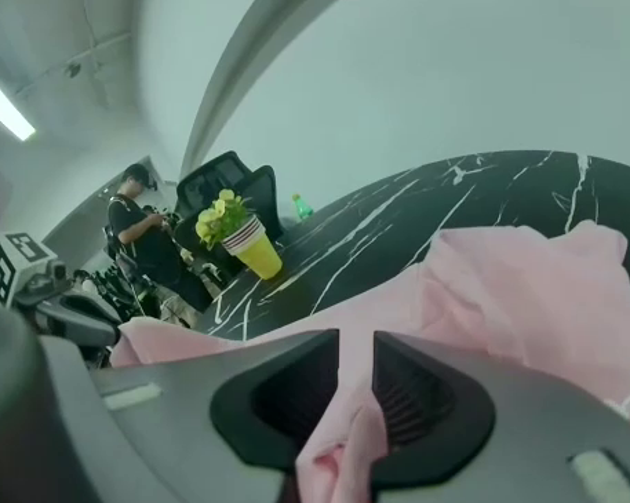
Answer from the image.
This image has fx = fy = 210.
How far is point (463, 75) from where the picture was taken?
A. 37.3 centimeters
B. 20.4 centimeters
A. 37.3 centimeters

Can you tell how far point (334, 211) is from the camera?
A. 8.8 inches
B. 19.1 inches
B. 19.1 inches

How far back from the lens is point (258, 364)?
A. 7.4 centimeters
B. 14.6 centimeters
A. 7.4 centimeters

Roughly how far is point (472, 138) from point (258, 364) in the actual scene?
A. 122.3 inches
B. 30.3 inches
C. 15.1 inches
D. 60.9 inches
B. 30.3 inches

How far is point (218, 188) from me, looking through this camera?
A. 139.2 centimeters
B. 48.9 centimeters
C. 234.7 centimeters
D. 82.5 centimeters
D. 82.5 centimeters

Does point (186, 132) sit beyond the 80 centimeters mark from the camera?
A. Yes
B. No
A. Yes

